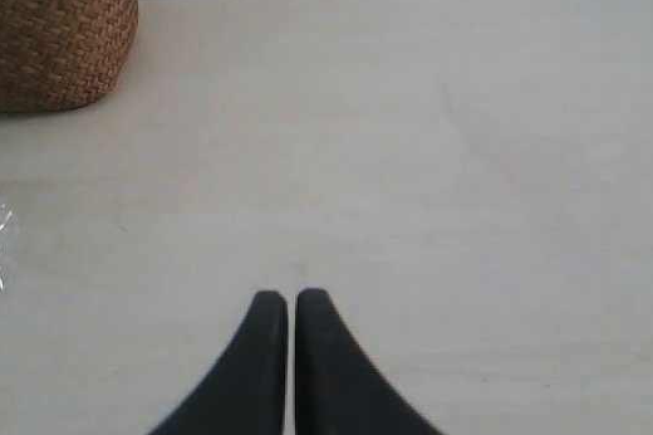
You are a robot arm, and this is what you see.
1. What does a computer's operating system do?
It manages the computer's hardware and lets other programs run on it.
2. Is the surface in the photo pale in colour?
Yes, the surface is a pale, whitish colour.
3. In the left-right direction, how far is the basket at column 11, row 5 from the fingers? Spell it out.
Nineteen centimetres to the left
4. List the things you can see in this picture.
A brown woven basket, a pale tabletop, dark gripper fingers, and the edge of something clear and shiny.
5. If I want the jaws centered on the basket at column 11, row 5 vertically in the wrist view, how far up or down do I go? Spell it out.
Three centimetres up
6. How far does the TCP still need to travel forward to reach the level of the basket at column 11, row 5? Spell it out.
Thirty-three centimetres
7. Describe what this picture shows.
A gripper's two dark fingers point over a mostly bare, pale surface, with part of a brown woven basket in the top left corner and a bit of something clear and shiny at the left edge.
